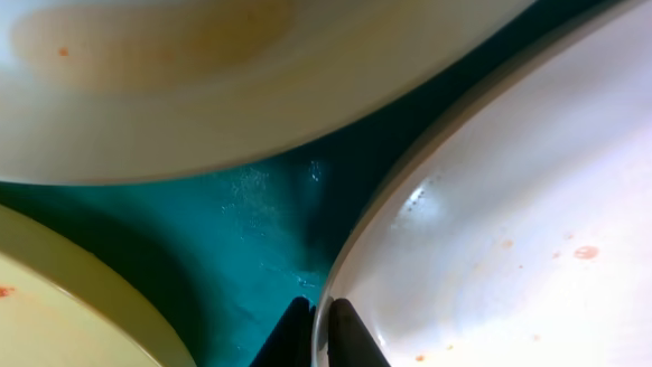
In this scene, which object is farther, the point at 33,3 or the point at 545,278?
the point at 545,278

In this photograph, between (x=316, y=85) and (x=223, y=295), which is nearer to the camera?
(x=316, y=85)

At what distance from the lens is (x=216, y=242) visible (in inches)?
3.93

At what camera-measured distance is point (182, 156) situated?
0.210 feet

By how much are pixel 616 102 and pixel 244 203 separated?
88mm

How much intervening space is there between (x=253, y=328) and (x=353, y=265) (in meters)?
0.05

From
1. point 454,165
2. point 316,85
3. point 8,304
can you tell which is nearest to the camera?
point 316,85

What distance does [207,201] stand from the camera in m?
0.09

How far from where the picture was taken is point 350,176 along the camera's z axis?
0.09 meters

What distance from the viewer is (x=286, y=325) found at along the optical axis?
76 mm

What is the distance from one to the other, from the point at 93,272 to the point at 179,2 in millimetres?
69

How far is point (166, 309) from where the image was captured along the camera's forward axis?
0.378 feet

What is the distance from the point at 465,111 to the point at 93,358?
0.14m

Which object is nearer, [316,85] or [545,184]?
[316,85]

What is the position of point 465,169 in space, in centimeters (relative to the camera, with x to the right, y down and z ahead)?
(3.3, -0.3, 8.6)

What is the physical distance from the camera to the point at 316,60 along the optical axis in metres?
0.06

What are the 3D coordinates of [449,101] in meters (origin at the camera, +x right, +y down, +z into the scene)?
(0.027, -0.018, 0.080)

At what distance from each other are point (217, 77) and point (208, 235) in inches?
1.84

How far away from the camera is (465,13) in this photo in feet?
0.18

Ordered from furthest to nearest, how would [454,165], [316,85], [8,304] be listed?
[8,304], [454,165], [316,85]

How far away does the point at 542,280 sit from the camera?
10.8 centimetres

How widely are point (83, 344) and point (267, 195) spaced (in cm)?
8.4

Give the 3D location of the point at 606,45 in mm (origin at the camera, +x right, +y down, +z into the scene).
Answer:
(56, -28, 73)
